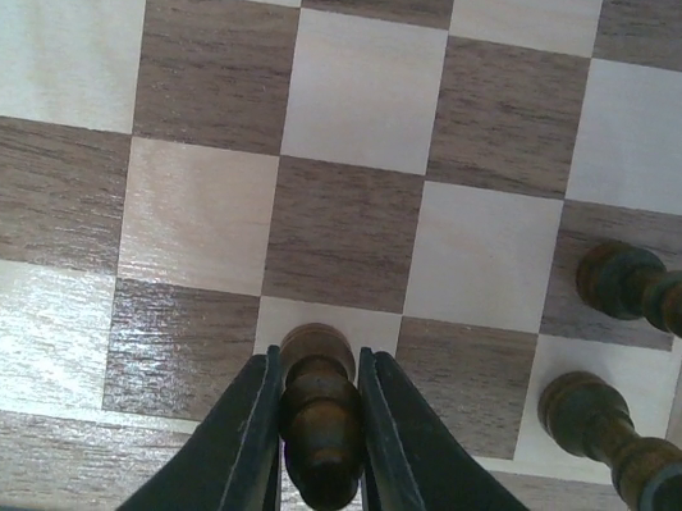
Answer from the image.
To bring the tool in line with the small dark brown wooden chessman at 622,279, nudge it right.
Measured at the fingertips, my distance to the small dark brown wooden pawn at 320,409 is 0.7 inches.
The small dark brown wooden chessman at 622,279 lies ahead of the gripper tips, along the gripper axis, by 0.4 inches.
